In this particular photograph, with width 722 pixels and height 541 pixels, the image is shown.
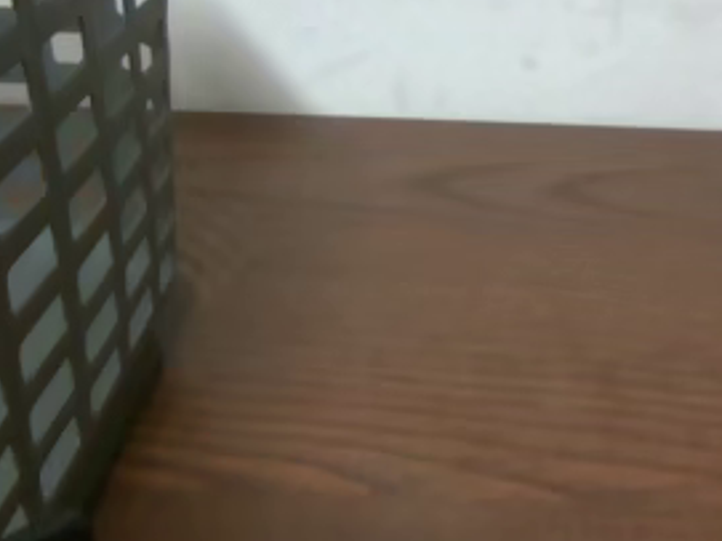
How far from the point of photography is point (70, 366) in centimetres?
27.8

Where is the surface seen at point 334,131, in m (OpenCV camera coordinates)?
(-0.016, -0.096, 0.603)

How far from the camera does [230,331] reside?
16.40 inches

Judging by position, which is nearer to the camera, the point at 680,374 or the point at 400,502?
the point at 400,502

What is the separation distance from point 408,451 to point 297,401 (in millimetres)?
57

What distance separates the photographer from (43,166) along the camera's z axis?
0.786ft

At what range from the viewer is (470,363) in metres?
0.388

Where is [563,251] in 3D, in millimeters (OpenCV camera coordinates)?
(111, -10, 461)

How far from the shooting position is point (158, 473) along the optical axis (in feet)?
1.127

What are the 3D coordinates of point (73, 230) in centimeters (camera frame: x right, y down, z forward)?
(-8.4, -1.2, 26.9)

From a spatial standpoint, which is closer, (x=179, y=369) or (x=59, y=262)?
(x=59, y=262)

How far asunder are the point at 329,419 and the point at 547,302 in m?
0.130

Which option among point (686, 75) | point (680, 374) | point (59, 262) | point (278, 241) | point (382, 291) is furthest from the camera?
point (686, 75)

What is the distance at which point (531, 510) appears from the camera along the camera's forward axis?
1.034ft

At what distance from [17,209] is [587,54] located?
43.0cm

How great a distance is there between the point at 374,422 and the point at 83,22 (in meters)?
0.188

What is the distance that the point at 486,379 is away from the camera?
378 mm

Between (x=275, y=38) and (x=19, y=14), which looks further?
(x=275, y=38)

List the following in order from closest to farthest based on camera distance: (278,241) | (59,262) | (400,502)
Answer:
(59,262) → (400,502) → (278,241)

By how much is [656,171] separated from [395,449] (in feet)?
0.955

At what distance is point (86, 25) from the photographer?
0.260 m

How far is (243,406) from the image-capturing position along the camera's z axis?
14.68 inches

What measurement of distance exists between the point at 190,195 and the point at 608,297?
25.5cm
